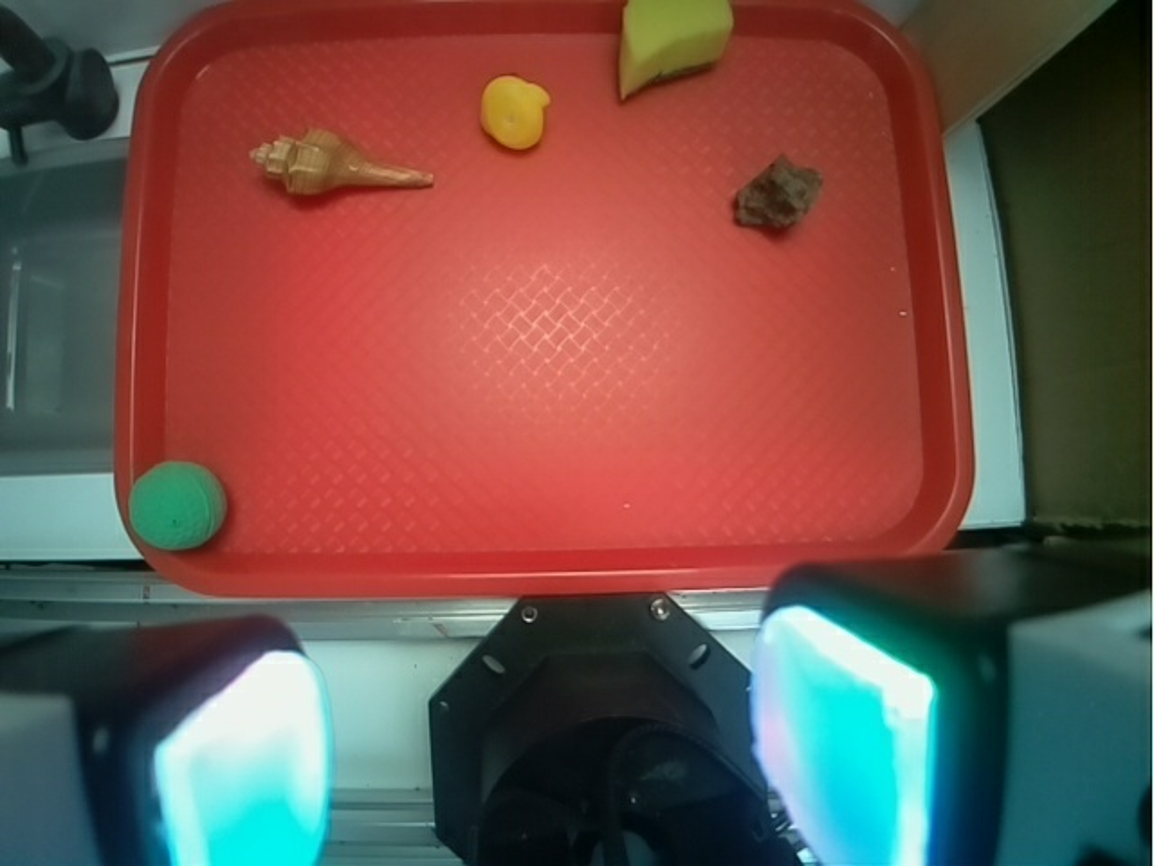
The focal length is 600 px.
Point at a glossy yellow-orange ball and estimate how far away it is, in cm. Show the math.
Position in the image: (518, 112)
Opposite edges: (506, 147), (519, 78)
Span in the image = sqrt((519 - 506)**2 + (147 - 78)**2) = 70 px
Real span ~ 3.2 cm
Distance = focal length * real span / span in the image = 600 * 3.2 / 70 = 27.4 cm
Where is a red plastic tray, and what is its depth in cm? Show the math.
Position in the image: (540, 453)
Opposite edges: (121, 298), (960, 298)
Span in the image = 960 - 121 = 839 px
Real span ~ 41.7 cm
Distance = focal length * real span / span in the image = 600 * 41.7 / 839 = 29.8 cm
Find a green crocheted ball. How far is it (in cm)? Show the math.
Position in the image: (177, 504)
Opposite edges: (128, 506), (226, 506)
Span in the image = 226 - 128 = 98 px
Real span ~ 4.4 cm
Distance = focal length * real span / span in the image = 600 * 4.4 / 98 = 26.9 cm
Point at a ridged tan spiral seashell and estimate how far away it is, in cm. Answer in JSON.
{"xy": [334, 166], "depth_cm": 28.3}
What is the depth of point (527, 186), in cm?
29.9
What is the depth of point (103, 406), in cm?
29.8
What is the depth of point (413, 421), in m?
0.29
